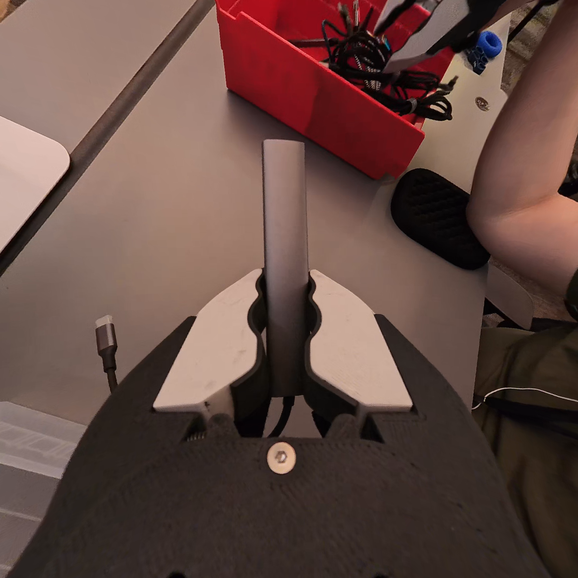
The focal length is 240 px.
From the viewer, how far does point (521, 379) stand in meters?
0.340

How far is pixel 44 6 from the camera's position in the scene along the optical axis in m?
0.319

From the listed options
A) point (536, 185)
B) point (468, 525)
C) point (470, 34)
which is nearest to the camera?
point (468, 525)

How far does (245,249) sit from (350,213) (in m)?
0.168

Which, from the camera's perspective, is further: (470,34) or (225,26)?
(225,26)

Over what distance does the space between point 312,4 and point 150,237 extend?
1.446 feet

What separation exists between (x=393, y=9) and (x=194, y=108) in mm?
263

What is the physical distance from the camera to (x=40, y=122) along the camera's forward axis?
285mm

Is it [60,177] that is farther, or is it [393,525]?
[60,177]

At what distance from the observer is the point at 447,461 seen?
5.3 centimetres

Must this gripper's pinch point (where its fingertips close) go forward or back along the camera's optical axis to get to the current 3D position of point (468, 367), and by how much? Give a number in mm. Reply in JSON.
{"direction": "forward", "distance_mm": 207}

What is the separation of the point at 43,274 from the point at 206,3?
475mm

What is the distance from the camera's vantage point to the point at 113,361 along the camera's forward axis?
16.9 cm

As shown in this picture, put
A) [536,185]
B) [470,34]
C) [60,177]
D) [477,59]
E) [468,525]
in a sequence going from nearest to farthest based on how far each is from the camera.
[468,525]
[470,34]
[60,177]
[536,185]
[477,59]

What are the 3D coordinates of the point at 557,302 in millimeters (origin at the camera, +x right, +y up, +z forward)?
(1636, -82, 1480)

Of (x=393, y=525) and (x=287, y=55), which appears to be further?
(x=287, y=55)

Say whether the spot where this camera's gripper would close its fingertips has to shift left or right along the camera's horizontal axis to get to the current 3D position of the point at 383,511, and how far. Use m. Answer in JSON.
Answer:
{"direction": "right", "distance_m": 0.017}

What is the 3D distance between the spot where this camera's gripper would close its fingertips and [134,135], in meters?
0.317

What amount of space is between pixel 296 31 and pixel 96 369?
0.582 metres

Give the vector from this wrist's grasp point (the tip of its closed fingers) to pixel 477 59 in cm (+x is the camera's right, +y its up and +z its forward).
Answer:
(44.1, 52.7, 42.3)

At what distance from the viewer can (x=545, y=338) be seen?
1.162 ft

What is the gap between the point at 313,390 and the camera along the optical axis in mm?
72

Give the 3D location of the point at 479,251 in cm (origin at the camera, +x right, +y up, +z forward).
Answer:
(29.8, 5.9, 38.0)

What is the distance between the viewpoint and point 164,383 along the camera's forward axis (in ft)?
0.226

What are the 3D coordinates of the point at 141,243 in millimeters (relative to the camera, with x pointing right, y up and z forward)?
(-172, 53, 282)

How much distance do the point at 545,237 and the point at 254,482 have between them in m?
0.442

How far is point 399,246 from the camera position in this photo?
37.1 centimetres
